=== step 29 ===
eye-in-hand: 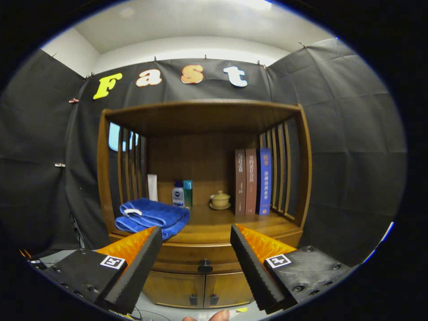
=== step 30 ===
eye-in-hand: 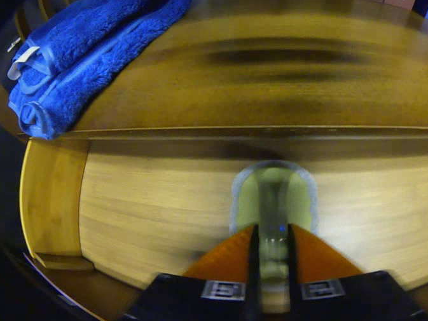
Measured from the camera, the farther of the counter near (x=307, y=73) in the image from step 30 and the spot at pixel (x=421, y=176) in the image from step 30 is the spot at pixel (x=421, y=176) in the image from step 30.
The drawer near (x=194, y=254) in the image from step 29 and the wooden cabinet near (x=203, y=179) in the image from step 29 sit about 40 cm from each other.
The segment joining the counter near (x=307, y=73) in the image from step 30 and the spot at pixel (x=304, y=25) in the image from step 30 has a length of 6 cm.
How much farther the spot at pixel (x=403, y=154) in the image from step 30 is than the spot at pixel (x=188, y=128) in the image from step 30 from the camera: 6 cm.
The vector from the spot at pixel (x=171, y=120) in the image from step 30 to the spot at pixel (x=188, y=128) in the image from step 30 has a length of 1 cm.
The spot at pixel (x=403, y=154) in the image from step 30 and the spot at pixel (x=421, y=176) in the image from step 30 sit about 4 cm from each other.
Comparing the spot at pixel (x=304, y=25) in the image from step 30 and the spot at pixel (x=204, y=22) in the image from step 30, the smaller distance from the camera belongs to the spot at pixel (x=304, y=25) in the image from step 30.
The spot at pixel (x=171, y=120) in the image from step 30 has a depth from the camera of 9 cm.
